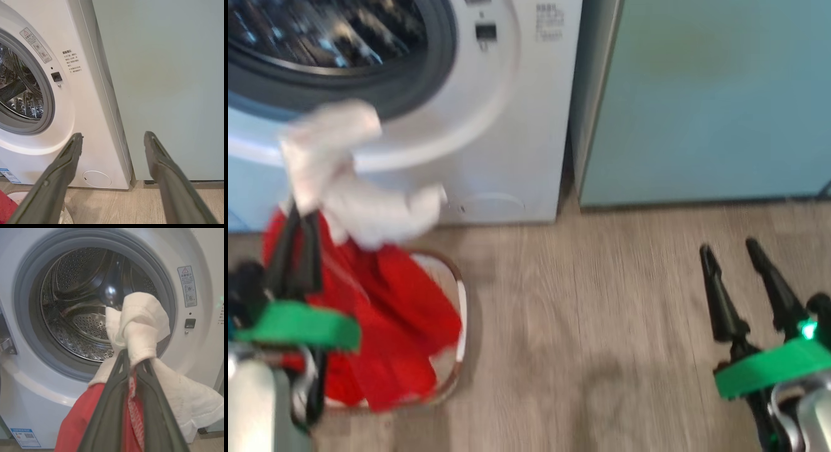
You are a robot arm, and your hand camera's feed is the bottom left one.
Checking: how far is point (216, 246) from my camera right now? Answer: ~0.226 metres
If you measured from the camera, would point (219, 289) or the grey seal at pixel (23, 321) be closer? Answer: point (219, 289)
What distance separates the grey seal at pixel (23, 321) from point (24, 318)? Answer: ~0.006 metres
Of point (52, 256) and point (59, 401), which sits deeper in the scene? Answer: point (59, 401)
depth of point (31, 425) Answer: ~0.497 metres
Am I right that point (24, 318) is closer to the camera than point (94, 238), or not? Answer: no
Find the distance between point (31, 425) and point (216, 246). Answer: ~0.643 metres
